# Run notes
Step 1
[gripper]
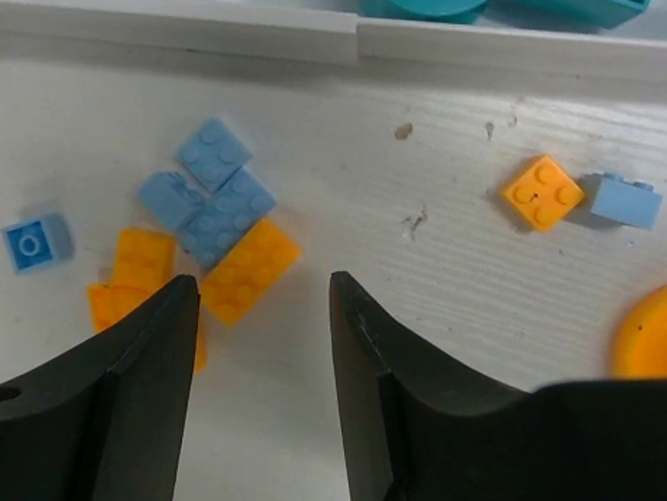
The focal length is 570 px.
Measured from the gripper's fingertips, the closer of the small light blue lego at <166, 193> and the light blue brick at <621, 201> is the small light blue lego.
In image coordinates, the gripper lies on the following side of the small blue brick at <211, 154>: right.
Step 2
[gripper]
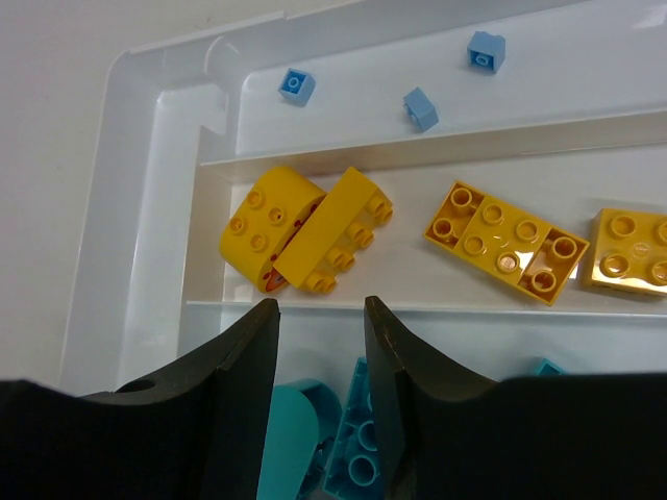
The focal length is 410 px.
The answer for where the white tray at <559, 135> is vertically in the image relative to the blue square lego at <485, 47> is down.
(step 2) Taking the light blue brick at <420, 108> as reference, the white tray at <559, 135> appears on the right side in the photo.
